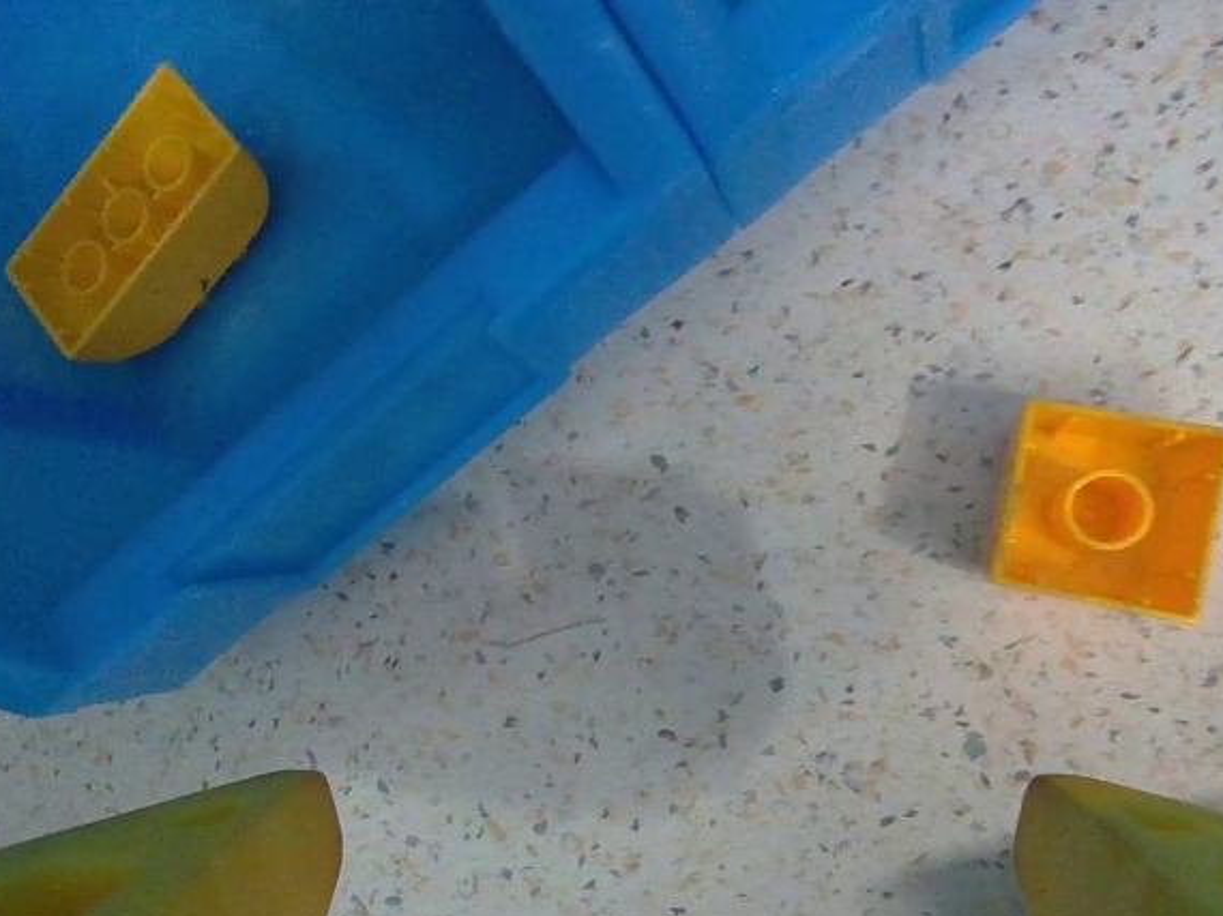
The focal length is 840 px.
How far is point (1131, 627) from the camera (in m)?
0.153
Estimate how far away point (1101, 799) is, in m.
0.080
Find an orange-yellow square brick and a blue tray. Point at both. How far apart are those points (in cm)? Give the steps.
Orange-yellow square brick: pixel (1112, 498), depth: about 13.9 cm
Blue tray: pixel (485, 181), depth: about 18.9 cm
Difference in the image plane: about 13.7 cm
Depth difference = 18.9 - 13.9 = 5.0 cm
Total distance = sqrt(difference in the image plane^2 + depth difference^2) = sqrt(13.7^2 + 5.0^2) = 14.6 cm
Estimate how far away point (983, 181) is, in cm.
16.3
